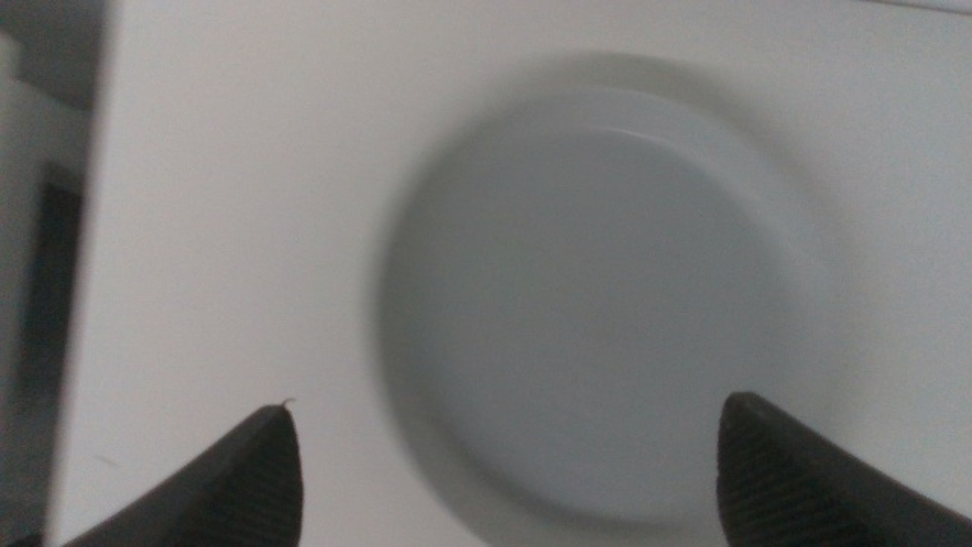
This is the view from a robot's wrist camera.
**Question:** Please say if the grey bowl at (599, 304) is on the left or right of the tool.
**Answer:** Right.

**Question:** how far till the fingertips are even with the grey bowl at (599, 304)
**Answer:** 16.2 centimetres.

